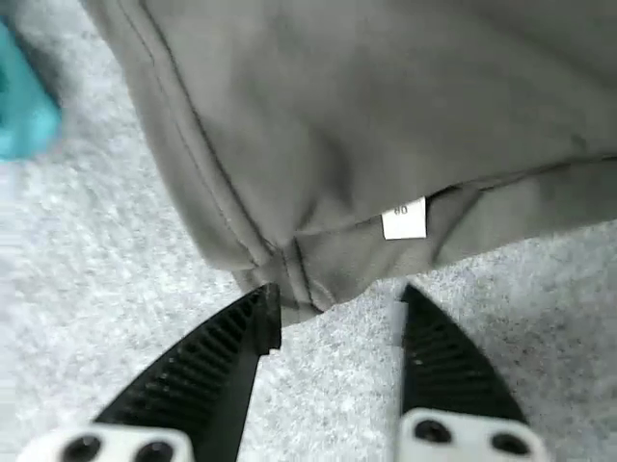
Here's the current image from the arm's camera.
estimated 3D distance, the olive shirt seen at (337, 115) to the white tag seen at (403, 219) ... 4.7 centimeters.
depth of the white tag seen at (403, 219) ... 16.9 centimeters.
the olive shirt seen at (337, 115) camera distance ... 16.1 centimeters.
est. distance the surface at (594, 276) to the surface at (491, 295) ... 3.9 centimeters.
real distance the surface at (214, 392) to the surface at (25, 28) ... 15.2 centimeters.
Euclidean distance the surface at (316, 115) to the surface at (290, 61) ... 2.1 centimeters.
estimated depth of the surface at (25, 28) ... 16.0 centimeters.
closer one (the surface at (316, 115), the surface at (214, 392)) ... The surface at (214, 392).
